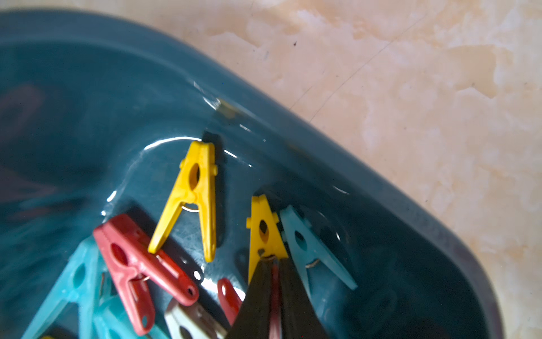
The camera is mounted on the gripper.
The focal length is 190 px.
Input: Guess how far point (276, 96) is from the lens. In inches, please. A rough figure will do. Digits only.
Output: 4
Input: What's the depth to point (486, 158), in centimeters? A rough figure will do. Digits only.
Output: 13
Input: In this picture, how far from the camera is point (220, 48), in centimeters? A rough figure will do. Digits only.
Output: 10
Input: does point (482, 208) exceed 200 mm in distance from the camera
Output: no
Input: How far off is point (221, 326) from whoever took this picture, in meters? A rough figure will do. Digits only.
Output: 0.10
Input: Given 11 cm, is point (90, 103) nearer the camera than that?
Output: yes
